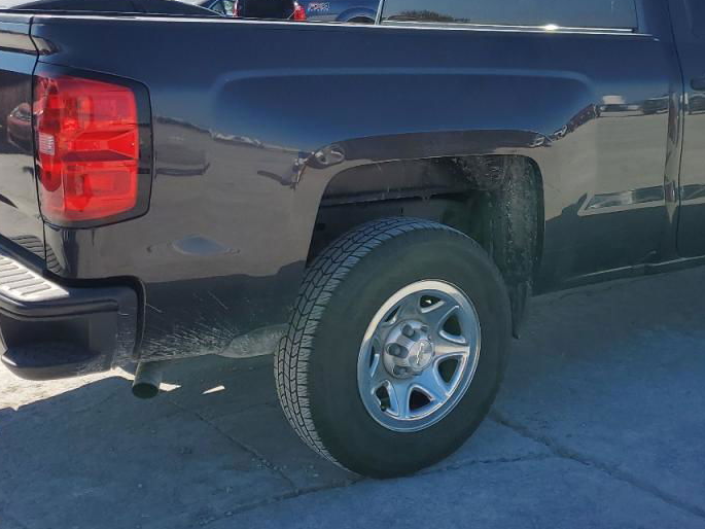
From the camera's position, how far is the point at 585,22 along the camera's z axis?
399cm

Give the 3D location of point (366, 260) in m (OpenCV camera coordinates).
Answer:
(0.05, -0.01, 3.07)

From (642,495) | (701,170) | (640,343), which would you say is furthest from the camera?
(640,343)

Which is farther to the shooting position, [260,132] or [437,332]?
[437,332]

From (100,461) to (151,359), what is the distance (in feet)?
2.68

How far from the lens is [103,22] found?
2.62 metres

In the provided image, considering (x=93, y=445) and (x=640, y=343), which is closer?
(x=93, y=445)

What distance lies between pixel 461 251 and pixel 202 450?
1199 mm

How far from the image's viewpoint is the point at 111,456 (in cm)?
361

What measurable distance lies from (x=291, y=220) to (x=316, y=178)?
15cm

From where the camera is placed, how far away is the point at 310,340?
9.98 feet

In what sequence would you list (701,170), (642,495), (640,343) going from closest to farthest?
(642,495), (701,170), (640,343)

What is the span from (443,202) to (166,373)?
4.90 ft

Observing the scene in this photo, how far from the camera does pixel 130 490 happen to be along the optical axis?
132 inches

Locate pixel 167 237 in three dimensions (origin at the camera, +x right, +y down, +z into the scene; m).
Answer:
(-0.51, -0.08, 2.76)

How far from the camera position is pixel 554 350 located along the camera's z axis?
460cm

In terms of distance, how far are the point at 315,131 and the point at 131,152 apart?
1.77 ft

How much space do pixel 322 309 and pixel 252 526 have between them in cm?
70

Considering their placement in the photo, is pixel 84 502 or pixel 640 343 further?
pixel 640 343

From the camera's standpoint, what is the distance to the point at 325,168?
2.95 meters

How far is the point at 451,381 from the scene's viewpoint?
3.45 metres

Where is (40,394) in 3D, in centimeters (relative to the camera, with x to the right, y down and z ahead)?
(-128, 53, 421)

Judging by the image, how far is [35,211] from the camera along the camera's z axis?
2762 millimetres
